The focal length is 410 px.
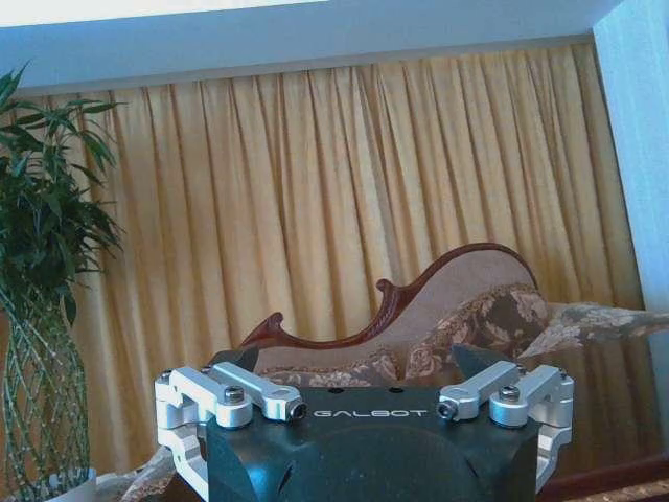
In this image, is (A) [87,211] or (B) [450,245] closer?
(A) [87,211]

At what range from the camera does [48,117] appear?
1.818 metres

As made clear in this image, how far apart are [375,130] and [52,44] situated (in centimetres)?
175.5

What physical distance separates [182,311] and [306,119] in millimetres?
1417

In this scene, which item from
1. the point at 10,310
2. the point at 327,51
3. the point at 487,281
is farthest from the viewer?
the point at 327,51

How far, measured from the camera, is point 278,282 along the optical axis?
2.514 metres

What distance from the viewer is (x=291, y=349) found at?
1.970m

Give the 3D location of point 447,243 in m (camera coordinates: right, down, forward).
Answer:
(0.723, -0.085, 2.680)

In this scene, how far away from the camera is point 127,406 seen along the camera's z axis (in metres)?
2.368

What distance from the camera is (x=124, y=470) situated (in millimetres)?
2347

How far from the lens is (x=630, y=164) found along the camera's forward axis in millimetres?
2309

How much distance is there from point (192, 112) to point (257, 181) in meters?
0.582

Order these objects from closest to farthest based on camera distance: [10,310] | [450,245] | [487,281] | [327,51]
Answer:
[10,310]
[487,281]
[327,51]
[450,245]

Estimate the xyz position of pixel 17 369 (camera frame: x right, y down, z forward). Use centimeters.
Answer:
(-131.8, 46.8, 168.0)

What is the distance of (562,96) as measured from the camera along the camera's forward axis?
284.8 cm

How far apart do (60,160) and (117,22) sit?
671 millimetres

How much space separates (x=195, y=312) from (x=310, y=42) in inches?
65.85

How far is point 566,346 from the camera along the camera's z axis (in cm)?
149.3

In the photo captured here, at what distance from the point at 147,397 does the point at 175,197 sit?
1169mm

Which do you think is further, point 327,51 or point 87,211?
point 327,51

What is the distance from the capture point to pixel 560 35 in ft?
8.265

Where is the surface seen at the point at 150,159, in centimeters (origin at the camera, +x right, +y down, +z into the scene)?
(-113.2, -58.7, 248.1)
